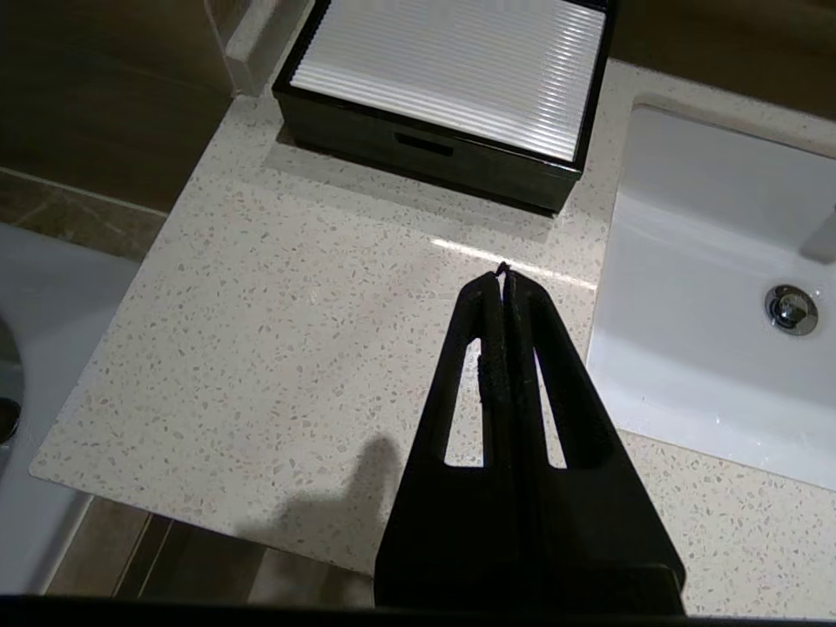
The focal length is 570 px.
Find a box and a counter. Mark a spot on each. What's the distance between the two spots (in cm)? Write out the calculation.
Box: at (446, 84), depth ≈ 38.6 cm
Counter: at (315, 332), depth ≈ 38.2 cm
Offset across the image ≈ 19.1 cm
Depth offset = 38.6 - 38.2 = 0.4 cm
Distance = sqrt(offset across the image^2 + depth offset^2) = sqrt(19.1^2 + 0.4^2) = 19.1 cm
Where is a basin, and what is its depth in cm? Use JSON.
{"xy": [812, 286], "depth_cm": 60.1}
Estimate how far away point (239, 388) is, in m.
0.364
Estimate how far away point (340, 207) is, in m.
0.419
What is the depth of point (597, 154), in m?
0.462
